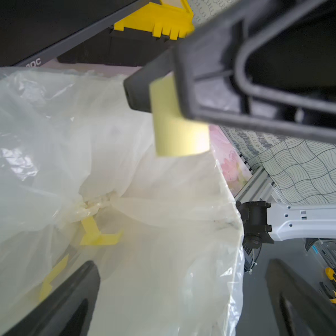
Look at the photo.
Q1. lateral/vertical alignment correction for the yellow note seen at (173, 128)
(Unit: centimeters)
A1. Left by 0.3 cm, up by 7.1 cm

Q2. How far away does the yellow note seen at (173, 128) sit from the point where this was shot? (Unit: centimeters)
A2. 5.8 cm

